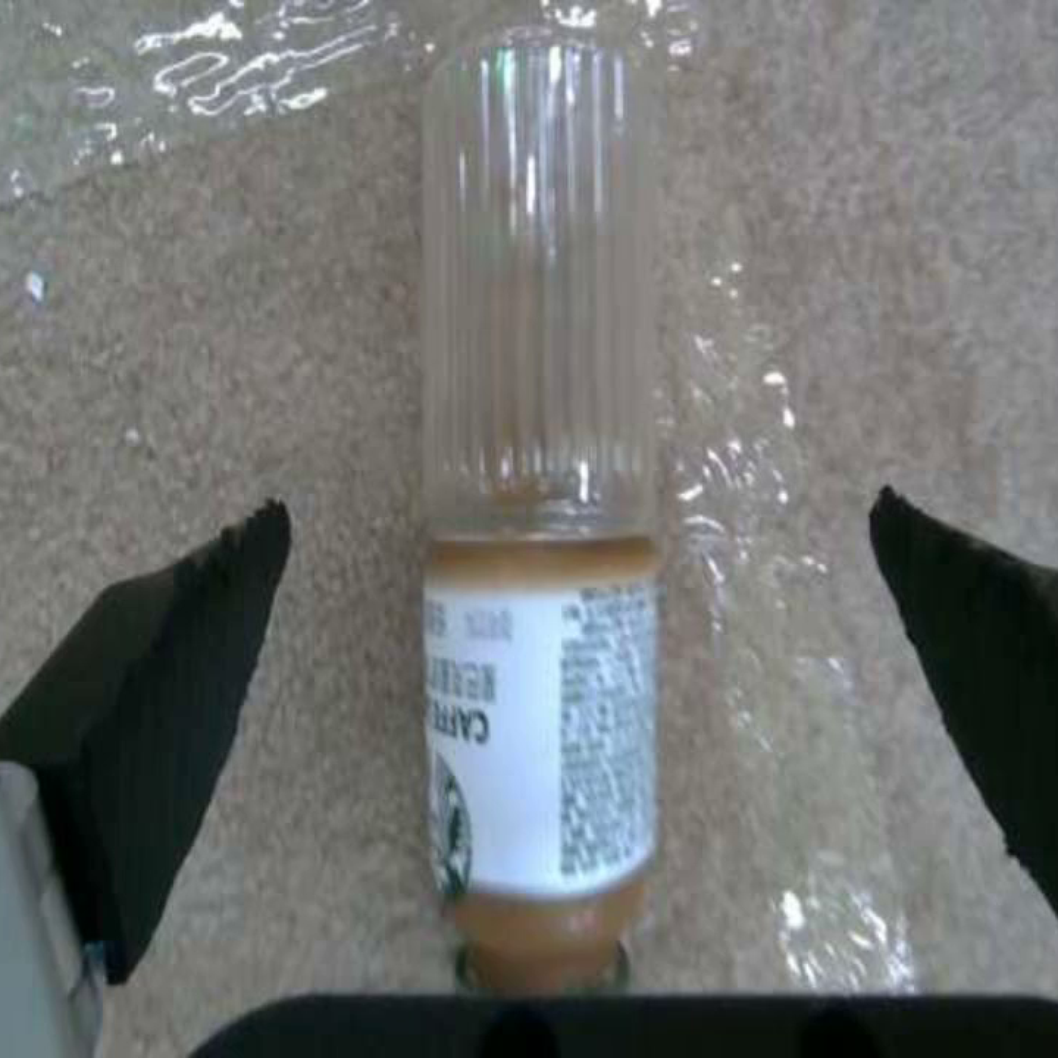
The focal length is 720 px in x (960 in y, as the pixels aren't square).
The range from the camera to the white label near (542, 681) is 0.14 metres.
The real width of the white label near (542, 681) is roughly 0.05 metres.
